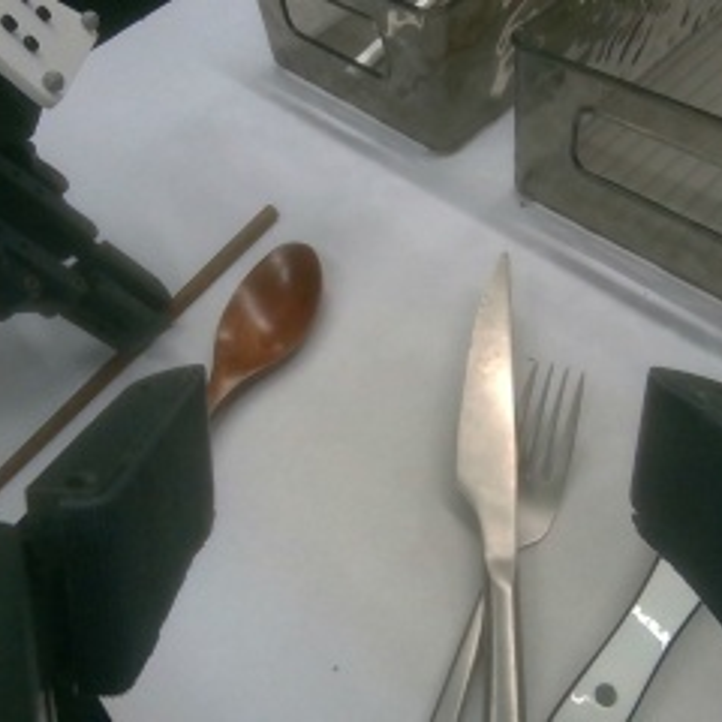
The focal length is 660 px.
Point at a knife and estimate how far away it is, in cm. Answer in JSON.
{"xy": [485, 428], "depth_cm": 22.8}
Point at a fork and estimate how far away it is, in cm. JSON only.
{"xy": [549, 422], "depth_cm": 24.3}
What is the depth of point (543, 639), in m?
0.204
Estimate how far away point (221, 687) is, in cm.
21.3
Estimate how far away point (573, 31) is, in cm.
27.1
